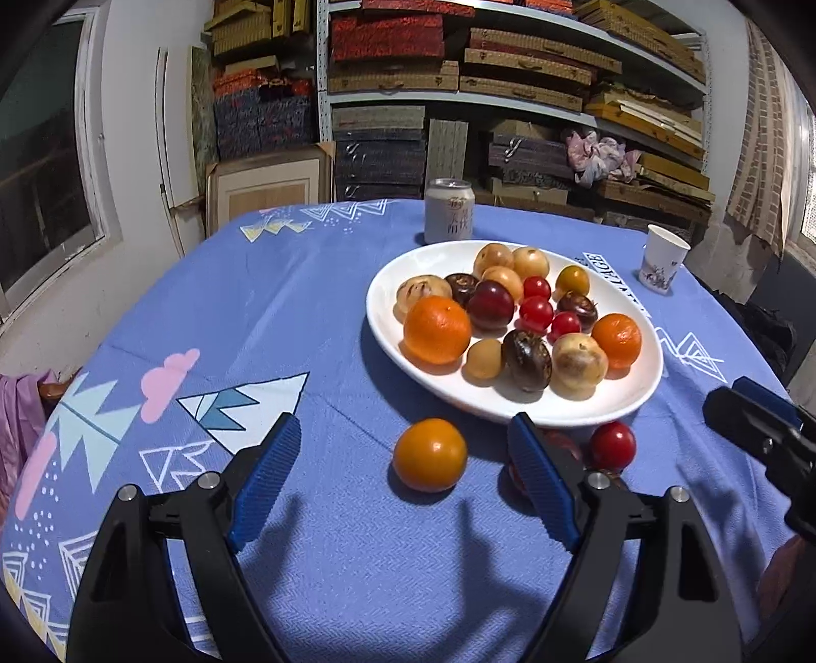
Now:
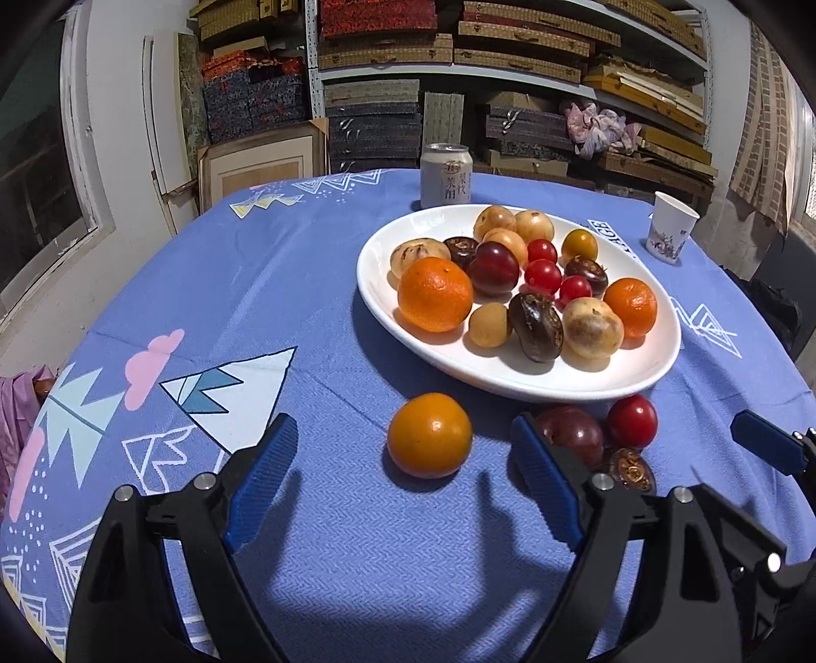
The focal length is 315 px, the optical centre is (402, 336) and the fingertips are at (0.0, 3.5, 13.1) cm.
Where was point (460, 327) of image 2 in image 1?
[459, 360]
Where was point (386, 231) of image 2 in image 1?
[393, 267]
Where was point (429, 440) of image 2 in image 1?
[430, 458]
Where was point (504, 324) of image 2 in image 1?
[498, 358]
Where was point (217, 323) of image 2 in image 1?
[231, 345]
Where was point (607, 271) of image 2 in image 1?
[597, 305]
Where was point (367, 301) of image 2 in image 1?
[375, 332]
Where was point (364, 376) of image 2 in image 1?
[371, 401]
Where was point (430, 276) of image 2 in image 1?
[433, 314]
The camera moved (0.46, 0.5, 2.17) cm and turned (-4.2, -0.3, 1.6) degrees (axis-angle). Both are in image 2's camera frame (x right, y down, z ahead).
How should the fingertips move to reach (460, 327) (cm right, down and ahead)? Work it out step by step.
In image 1: (459, 360)
Lens distortion: small
Without the rotation = (459, 360) rotated by (4.2, 0.3, -1.6) degrees = (461, 335)
Parallax in y = 335 − 327 = 8 px, too small to triangulate
Estimated depth ≈ 20.5 cm
Right of the camera = (x − centre x) × depth / focal length = (460 − 402) × 20.5 / 315 = 3.8 cm
Down from the camera = (y − centre y) × depth / focal length = (327 − 336) × 20.5 / 315 = -0.6 cm
Offset = (right, down, depth) − fingertips = (3.8, -0.6, 20.5) − (0.0, 3.5, 13.1) = (3.8, -4.1, 7.4) cm
If I closed now, would that point be between the fingertips? no
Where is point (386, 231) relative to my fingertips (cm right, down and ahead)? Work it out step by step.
In image 1: (393, 267)
Lens distortion: too large to triangulate
Estimated depth ≈ 26.0 cm
Right of the camera ≈ -1.4 cm
Down from the camera ≈ -9.0 cm
Offset = (right, down, depth) − fingertips = (-1.4, -9.0, 26.0) − (0.0, 3.5, 13.1) = (-1.4, -12.5, 12.9) cm
If I closed now, would that point be between the fingertips? no
